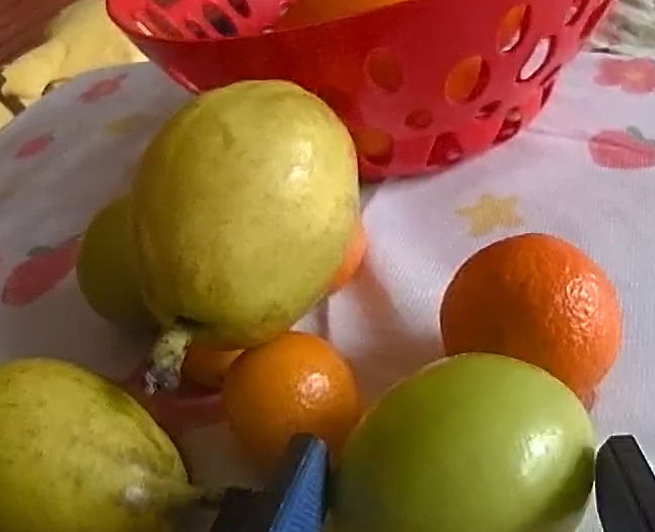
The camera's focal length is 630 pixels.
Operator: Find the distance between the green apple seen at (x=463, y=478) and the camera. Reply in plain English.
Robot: Seen from the camera, the green apple seen at (x=463, y=478) lies at a depth of 9.9 cm.
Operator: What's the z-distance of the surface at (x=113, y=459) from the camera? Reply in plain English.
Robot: The depth of the surface at (x=113, y=459) is 12.9 cm.
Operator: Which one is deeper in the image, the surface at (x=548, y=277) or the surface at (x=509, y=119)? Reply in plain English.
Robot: Given the surface at (x=509, y=119) and the surface at (x=548, y=277), the farther one from the lens is the surface at (x=509, y=119).
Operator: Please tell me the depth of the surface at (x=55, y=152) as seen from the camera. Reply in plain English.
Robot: In camera coordinates, the surface at (x=55, y=152) has a depth of 37.6 cm.
